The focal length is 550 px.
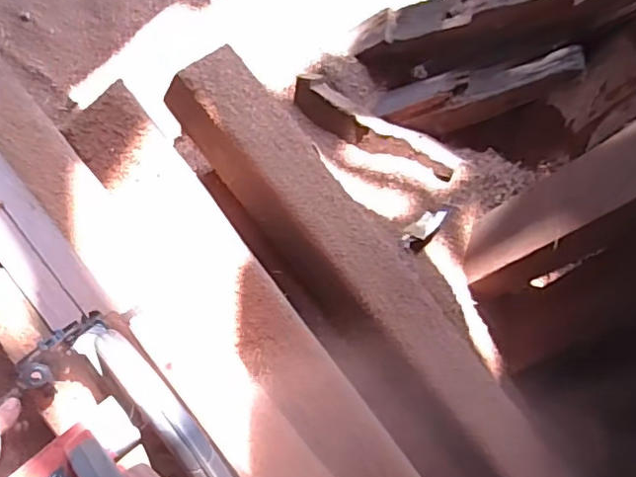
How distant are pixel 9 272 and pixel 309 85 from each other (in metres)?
0.732

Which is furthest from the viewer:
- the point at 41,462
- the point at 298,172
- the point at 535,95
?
the point at 535,95

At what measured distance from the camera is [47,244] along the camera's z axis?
0.581m

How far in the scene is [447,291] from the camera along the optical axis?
0.973m

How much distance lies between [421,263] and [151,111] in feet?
2.250

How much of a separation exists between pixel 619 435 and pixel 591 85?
697mm

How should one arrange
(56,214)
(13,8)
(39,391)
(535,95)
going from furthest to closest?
(13,8) > (535,95) > (56,214) > (39,391)

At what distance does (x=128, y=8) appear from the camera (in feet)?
4.770

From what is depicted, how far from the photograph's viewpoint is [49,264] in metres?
0.576

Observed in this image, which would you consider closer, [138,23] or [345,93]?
[345,93]

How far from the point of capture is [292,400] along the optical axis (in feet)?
2.553

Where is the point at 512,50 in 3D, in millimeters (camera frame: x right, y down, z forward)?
(325, -323, 1138)

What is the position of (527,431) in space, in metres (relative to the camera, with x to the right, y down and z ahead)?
(0.315, 0.304, 0.916)

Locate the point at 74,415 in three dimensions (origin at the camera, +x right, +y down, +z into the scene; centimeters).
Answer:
(-25.8, 18.6, 53.3)

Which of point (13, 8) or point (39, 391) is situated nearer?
point (39, 391)

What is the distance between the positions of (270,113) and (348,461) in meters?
0.524

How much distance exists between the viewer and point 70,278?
57.8 cm

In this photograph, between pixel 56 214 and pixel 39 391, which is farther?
pixel 56 214

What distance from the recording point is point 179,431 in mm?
443

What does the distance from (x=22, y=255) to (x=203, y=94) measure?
1.224 ft

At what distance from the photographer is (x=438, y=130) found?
1.131 metres

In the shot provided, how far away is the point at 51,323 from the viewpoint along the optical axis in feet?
1.831

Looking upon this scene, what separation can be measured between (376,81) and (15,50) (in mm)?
883
